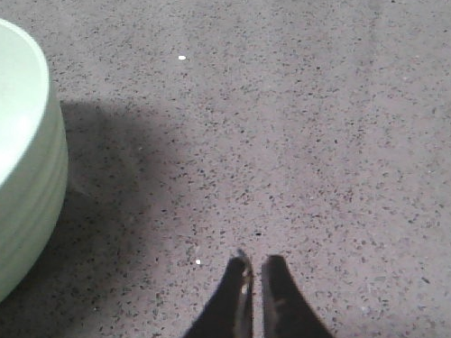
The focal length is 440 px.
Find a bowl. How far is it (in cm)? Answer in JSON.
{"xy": [13, 159], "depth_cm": 16.8}
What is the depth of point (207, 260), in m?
0.243
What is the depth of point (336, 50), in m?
0.356
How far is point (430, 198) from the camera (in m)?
0.256
